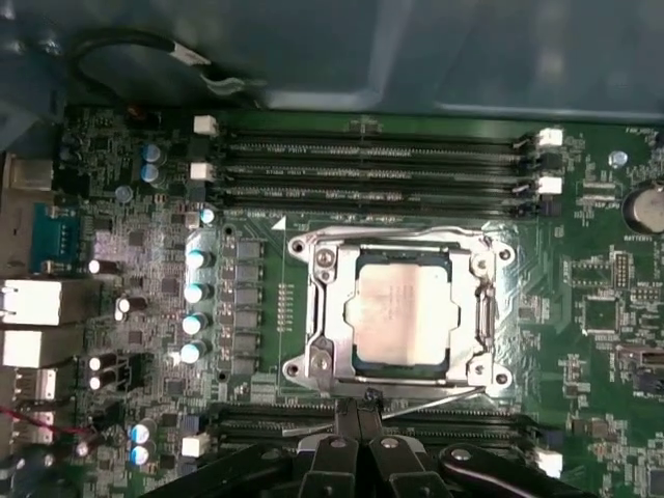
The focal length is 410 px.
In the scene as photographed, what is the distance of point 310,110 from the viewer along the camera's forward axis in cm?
19.2

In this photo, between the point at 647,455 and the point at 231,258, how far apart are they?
20.9cm

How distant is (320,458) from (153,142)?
0.525ft

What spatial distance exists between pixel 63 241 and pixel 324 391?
136 mm

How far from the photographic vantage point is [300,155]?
188mm

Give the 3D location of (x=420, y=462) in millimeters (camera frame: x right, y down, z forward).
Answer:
(22, 51, 100)

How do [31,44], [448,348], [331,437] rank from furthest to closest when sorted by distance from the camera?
[448,348] → [31,44] → [331,437]

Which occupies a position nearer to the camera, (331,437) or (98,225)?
(331,437)

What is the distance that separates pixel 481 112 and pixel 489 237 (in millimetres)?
57

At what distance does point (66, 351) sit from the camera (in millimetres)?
176

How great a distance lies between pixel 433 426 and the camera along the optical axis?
18.2 centimetres

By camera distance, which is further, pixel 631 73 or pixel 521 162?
pixel 521 162

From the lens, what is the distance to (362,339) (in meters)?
0.180

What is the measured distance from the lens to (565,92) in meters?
0.168

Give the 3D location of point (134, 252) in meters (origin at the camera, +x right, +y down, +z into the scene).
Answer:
(-0.091, -0.001, 0.190)

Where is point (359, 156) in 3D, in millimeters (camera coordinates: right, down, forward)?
(13, -45, 188)

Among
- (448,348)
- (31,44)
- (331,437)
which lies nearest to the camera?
(331,437)

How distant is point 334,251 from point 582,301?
117mm

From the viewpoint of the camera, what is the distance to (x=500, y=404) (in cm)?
18.5

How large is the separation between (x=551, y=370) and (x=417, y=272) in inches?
3.06

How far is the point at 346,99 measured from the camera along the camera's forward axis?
18.6 centimetres

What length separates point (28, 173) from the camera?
0.165 metres

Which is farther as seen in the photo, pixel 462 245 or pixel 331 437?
pixel 462 245
